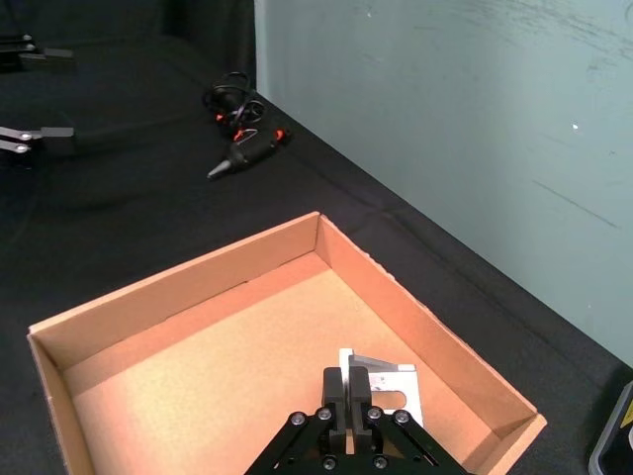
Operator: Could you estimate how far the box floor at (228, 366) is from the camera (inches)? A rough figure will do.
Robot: Approx. 10 in
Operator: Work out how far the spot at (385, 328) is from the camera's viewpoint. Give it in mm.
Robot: Approx. 282 mm
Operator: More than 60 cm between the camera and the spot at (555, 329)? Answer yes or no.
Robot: No
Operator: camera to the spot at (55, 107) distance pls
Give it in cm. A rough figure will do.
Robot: Approx. 46 cm
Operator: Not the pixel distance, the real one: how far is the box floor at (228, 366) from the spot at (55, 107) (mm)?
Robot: Approx. 408 mm
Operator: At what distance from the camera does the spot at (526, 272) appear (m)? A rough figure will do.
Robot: Approx. 0.63 m
